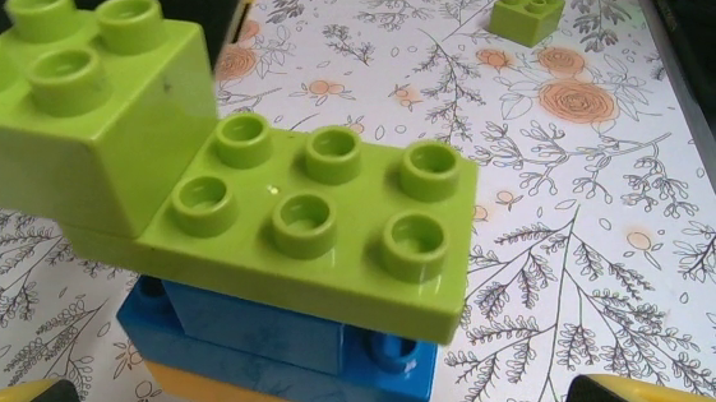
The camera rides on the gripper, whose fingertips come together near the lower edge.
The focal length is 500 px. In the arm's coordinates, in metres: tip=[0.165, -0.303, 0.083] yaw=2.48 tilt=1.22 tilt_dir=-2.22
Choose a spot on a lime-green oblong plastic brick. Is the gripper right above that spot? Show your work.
Lime-green oblong plastic brick: at (320, 232)
Where the gripper would land: (321, 400)
Gap right in the picture ≈ 0.002 m
Gap up in the picture ≈ 0.002 m
Picture right, in the arm's axes = (cos(yaw), sin(yaw)) = (cos(2.48), sin(2.48)) = (-0.789, 0.614)
Picture up, in the arm's axes = (-sin(yaw), cos(yaw)) = (-0.614, -0.789)
Move = gap right · picture right + gap up · picture up = 0.002 · (-0.789, 0.614) + 0.002 · (-0.614, -0.789) = (-0.003, 0.000) m
New position = tip + move = (0.165, -0.303) + (-0.003, 0.000) = (0.162, -0.303) m
Length of the move = √((-0.003)² + 0.000²) = 0.003 m
Lined up (within 0.02 m)? 0.003 < 0.02, so yes
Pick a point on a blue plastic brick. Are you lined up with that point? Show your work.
Blue plastic brick: at (283, 340)
Where the gripper would land: (321, 400)
Gap right in the picture ≈ -0.005 m
Gap up in the picture ≈ 0.001 m
Picture right, in the arm's axes = (cos(yaw), sin(yaw)) = (cos(2.48), sin(2.48)) = (-0.789, 0.614)
Picture up, in the arm's axes = (-sin(yaw), cos(yaw)) = (-0.614, -0.789)
Move = gap right · picture right + gap up · picture up = -0.005 · (-0.789, 0.614) + 0.001 · (-0.614, -0.789) = (0.003, -0.004) m
New position = tip + move = (0.165, -0.303) + (0.003, -0.004) = (0.168, -0.307) m
Length of the move = √(0.003² + (-0.004)²) = 0.005 m
Lined up (within 0.02 m)? 0.005 < 0.02, so yes
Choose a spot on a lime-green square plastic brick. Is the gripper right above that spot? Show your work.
Lime-green square plastic brick: at (67, 104)
Where the gripper would land: (321, 400)
Gap right in the picture ≈ -0.027 m
Gap up in the picture ≈ 0.011 m
Picture right, in the arm's axes = (cos(yaw), sin(yaw)) = (cos(2.48), sin(2.48)) = (-0.789, 0.614)
Picture up, in the arm's axes = (-sin(yaw), cos(yaw)) = (-0.614, -0.789)
Move = gap right · picture right + gap up · picture up = -0.027 · (-0.789, 0.614) + 0.011 · (-0.614, -0.789) = (0.015, -0.025) m
New position = tip + move = (0.165, -0.303) + (0.015, -0.025) = (0.180, -0.328) m
Length of the move = √(0.015² + (-0.025)²) = 0.029 m
Lined up (within 0.02 m)? 0.029 ≥ 0.02, so no
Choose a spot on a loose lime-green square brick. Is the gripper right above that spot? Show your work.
Loose lime-green square brick: at (525, 13)
Where the gripper would land: (321, 400)
Gap right in the picture ≈ 0.124 m
Gap up in the picture ≈ 0.251 m
Picture right, in the arm's axes = (cos(yaw), sin(yaw)) = (cos(2.48), sin(2.48)) = (-0.789, 0.614)
Picture up, in the arm's axes = (-sin(yaw), cos(yaw)) = (-0.614, -0.789)
Move = gap right · picture right + gap up · picture up = 0.124 · (-0.789, 0.614) + 0.251 · (-0.614, -0.789) = (-0.252, -0.122) m
New position = tip + move = (0.165, -0.303) + (-0.252, -0.122) = (-0.087, -0.425) m
Length of the move = √((-0.252)² + (-0.122)²) = 0.280 m
Lined up (within 0.02 m)? 0.280 ≥ 0.02, so no
